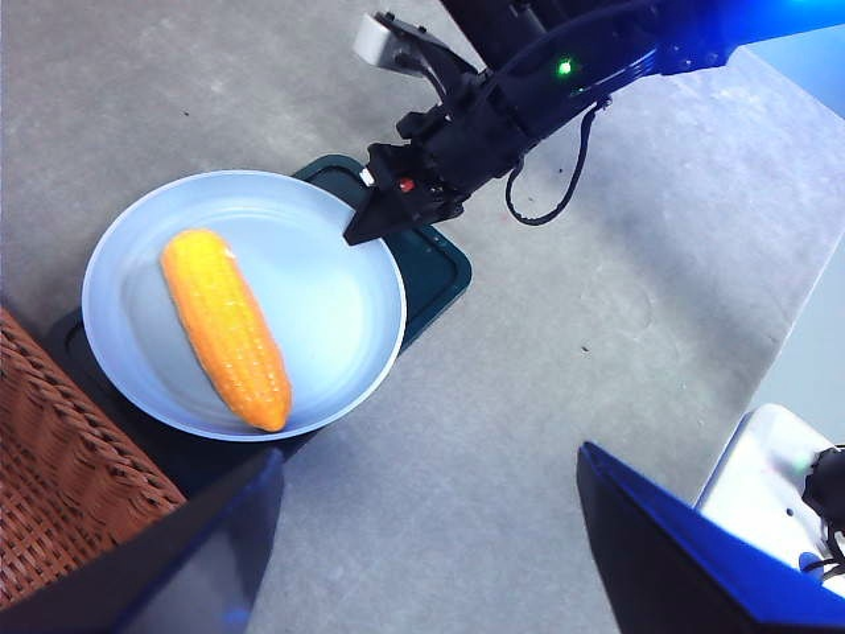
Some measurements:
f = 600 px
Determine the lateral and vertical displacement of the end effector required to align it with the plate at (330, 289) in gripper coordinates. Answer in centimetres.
In the tool frame, pointing the fingers straight at the plate at (330, 289) calls for a shift of 7.8cm to the left and 6.7cm down.
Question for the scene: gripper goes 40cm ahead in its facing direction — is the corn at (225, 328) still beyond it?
no
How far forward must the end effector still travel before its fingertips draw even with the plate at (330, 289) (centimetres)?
It's 32.5cm.
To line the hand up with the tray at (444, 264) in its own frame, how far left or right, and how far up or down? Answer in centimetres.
To center the tray at (444, 264) on the tool axis, the gripper moves 0.9cm to the right and 6.0cm down.
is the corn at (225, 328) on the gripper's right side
no
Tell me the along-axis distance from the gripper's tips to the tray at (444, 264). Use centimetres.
Still 36.9cm.
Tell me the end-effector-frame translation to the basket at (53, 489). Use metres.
Go 0.212m to the left, 0.136m down and 0.176m forward.
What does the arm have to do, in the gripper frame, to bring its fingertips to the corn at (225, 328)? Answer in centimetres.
In the end effector's frame, the offset from the fingertips to the corn at (225, 328) is 13.1cm to the left, 6.7cm down and 24.5cm forward.
